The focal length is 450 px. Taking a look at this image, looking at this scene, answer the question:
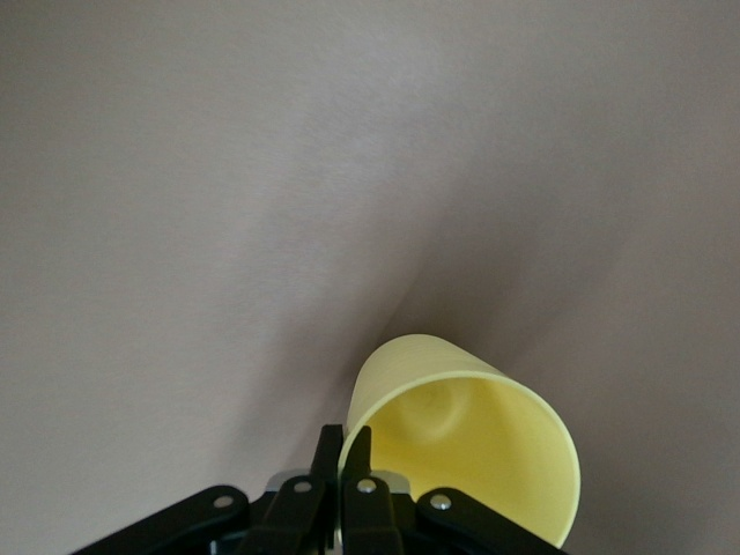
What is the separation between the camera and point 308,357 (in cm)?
23.0

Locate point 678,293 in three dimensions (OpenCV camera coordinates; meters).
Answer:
(0.156, 0.005, 0.227)

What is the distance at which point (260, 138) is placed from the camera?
0.701 feet

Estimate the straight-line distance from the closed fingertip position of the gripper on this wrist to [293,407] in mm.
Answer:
76

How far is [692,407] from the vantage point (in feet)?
0.776

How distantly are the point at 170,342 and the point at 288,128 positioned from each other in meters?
0.122

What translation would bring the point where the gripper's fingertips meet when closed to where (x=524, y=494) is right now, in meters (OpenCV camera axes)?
(0.068, 0.019, 0.006)

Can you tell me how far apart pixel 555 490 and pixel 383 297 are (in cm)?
11.2

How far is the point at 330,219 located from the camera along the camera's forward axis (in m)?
0.220

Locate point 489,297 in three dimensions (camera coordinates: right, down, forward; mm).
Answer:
(59, 8, 227)

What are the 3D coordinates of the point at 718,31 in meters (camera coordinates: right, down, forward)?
(0.162, -0.118, 0.209)

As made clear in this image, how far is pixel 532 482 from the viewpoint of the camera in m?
0.169

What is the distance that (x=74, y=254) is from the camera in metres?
0.220

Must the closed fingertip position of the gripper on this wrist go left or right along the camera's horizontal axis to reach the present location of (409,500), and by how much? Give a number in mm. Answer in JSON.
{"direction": "right", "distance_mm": 20}

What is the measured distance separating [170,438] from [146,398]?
0.025 m

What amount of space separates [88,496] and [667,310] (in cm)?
32.2

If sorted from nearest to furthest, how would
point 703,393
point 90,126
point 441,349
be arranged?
point 441,349
point 90,126
point 703,393

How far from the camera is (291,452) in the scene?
0.779 ft

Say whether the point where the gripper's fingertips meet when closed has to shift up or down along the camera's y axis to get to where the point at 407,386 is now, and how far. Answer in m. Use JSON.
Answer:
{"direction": "up", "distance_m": 0.030}

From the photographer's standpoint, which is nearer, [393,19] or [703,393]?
[393,19]

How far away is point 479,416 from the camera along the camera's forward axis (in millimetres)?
215

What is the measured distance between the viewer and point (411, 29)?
0.207 meters

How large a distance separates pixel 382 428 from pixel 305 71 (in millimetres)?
176

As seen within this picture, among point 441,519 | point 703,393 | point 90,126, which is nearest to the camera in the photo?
point 441,519

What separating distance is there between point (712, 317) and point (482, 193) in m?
0.137

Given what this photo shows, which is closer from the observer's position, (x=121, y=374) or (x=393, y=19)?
(x=393, y=19)
